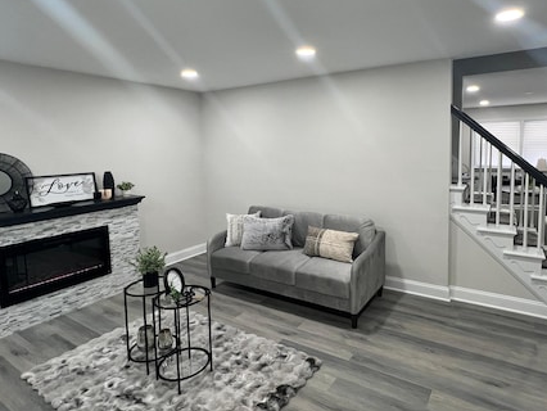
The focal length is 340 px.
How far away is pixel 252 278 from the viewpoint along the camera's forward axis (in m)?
3.79

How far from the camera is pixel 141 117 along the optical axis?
15.4ft

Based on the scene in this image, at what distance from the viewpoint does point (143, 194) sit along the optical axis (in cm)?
485

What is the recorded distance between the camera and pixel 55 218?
376 centimetres

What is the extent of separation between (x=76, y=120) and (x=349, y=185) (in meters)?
3.24

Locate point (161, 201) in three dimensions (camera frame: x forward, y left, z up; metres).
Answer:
(5.05, 1.54, 0.10)

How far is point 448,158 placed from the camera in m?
3.18

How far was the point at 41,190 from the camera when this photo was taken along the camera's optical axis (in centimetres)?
385

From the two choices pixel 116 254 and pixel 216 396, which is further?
pixel 116 254

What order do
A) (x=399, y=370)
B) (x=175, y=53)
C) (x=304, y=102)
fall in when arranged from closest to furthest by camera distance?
(x=399, y=370) < (x=175, y=53) < (x=304, y=102)

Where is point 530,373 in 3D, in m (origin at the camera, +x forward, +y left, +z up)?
(2.32, -1.86, -1.20)

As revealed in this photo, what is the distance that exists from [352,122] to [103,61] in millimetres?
2673

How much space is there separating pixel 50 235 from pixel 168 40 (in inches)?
91.4

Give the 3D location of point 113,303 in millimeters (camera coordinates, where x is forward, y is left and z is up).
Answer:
(4062, 1682, -1028)

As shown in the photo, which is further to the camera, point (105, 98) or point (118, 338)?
point (105, 98)

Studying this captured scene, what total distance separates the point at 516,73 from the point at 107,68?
4.82 meters

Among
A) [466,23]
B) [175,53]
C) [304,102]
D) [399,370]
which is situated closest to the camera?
[466,23]

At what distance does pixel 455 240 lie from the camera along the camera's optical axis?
11.0ft

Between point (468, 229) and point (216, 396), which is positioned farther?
point (468, 229)

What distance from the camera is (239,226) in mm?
4210

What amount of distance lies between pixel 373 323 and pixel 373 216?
117 cm

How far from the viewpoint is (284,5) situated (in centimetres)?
199

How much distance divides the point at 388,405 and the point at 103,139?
4094 mm
